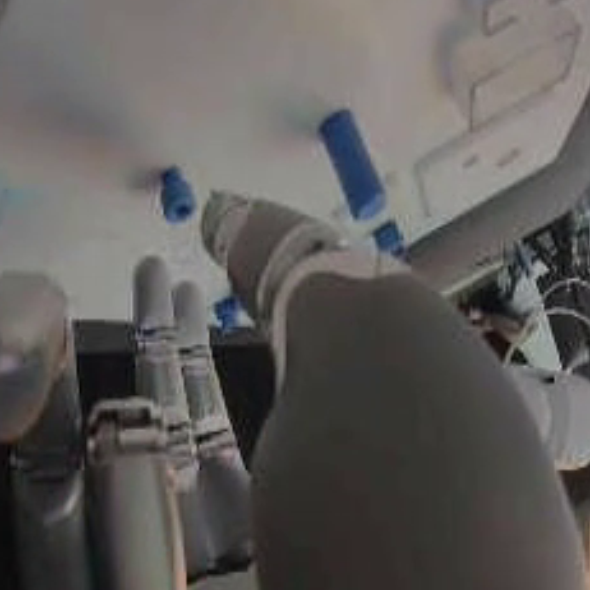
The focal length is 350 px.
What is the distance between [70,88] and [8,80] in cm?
1.8

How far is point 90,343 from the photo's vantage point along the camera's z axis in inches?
10.37

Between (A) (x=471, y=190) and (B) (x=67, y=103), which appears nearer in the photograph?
(B) (x=67, y=103)

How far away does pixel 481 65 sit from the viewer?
14.7cm

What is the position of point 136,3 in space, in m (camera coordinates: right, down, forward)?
(-0.041, -0.065, 0.076)

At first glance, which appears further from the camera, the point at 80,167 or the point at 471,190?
the point at 471,190

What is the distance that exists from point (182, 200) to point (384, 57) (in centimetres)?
9.7

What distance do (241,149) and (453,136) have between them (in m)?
0.144

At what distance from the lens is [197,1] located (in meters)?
0.085

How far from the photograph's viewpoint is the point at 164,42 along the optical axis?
0.090 meters

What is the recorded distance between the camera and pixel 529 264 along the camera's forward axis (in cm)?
127.1

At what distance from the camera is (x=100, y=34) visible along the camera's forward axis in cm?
7.7

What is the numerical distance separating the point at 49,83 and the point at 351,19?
0.332 feet

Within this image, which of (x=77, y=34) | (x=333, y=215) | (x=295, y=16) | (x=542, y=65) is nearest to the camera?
(x=77, y=34)

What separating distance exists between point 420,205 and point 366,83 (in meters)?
0.155

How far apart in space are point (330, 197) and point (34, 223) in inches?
6.54

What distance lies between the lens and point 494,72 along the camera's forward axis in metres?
0.147

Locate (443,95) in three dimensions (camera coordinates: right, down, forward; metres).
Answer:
(0.081, -0.090, 0.172)

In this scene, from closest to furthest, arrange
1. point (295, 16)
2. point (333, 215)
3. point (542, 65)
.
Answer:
1. point (295, 16)
2. point (542, 65)
3. point (333, 215)

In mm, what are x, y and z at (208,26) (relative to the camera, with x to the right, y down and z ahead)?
(-25, -67, 94)

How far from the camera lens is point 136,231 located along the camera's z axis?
0.537 ft

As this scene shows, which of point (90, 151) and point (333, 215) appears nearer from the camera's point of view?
point (90, 151)

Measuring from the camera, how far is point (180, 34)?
0.091 meters
